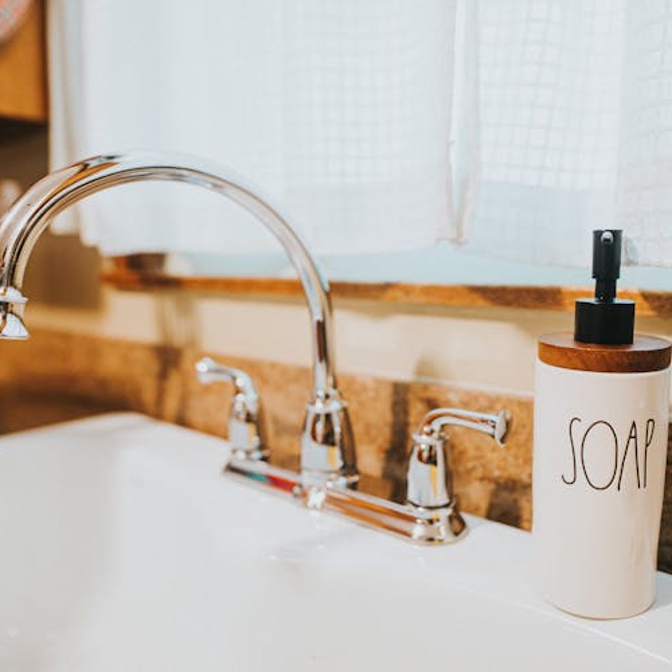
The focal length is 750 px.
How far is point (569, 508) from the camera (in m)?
0.382
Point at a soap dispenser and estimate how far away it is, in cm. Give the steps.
Location: (598, 453)
Edges: (596, 617), (606, 230)
Span in pixels = sqrt((606 - 596)^2 + (617 - 230)^2) = 387 px
True span: about 19.4 cm
Depth = focal length * true span / span in pixels = 750 * 19.4 / 387 = 37.6 cm
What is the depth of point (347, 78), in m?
0.514
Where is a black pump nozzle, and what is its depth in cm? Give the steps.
Location: (604, 303)
Edges: (605, 344), (606, 229)
Span in pixels = sqrt((606 - 605)^2 + (344 - 229)^2) = 115 px
True span: about 5.8 cm
Depth = focal length * true span / span in pixels = 750 * 5.8 / 115 = 37.8 cm
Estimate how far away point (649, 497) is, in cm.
38.1
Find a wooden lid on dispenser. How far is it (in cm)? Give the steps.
Location: (605, 354)
Edges: (538, 351), (669, 358)
Span in pixels = sqrt((669 - 538)^2 + (358 - 351)^2) = 131 px
True span: about 6.4 cm
Depth = focal length * true span / span in pixels = 750 * 6.4 / 131 = 36.6 cm
